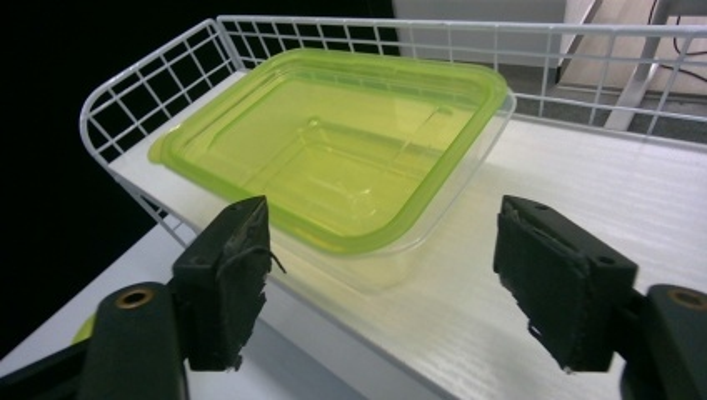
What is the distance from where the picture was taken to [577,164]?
0.563 feet

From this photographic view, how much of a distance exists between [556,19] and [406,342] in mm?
1640

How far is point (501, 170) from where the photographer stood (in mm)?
181

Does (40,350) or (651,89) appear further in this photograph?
(651,89)

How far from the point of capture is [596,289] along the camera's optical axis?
0.213 feet

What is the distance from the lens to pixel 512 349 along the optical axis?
0.412ft

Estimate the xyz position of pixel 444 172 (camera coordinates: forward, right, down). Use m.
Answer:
(0.121, 0.031, -0.009)

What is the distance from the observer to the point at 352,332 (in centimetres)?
14.8

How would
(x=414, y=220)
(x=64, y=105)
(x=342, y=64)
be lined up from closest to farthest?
(x=414, y=220)
(x=342, y=64)
(x=64, y=105)

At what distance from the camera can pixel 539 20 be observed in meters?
1.419

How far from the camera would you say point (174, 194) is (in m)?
0.242

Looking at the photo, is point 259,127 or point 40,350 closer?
point 259,127

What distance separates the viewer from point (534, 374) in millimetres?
119

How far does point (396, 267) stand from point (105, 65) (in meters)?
1.107

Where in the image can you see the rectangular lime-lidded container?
(334, 159)

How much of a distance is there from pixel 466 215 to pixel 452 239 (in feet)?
0.048

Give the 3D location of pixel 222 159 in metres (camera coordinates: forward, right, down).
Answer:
(0.190, -0.068, -0.021)

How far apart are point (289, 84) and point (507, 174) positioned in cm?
13.8
